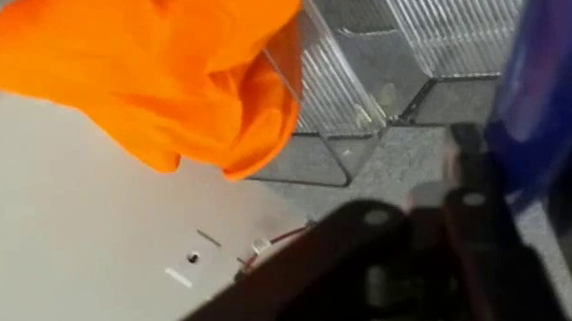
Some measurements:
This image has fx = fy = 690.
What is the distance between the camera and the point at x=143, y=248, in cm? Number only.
195.2
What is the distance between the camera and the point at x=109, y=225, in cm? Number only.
194.8
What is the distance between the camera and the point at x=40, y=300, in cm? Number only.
181.8
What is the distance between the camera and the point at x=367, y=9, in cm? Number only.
27.4
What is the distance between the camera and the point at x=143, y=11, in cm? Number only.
19.3
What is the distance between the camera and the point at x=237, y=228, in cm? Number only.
205.2
